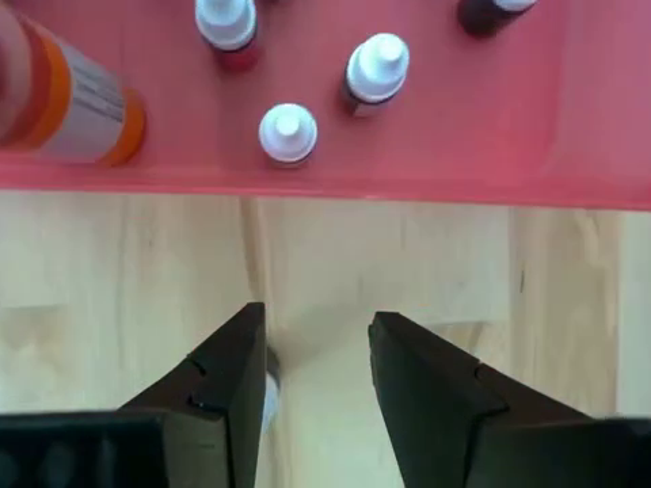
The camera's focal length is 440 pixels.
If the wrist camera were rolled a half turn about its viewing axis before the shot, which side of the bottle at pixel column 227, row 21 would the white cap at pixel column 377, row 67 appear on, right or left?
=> left
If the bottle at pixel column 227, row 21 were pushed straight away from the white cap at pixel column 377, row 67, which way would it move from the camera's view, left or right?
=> left
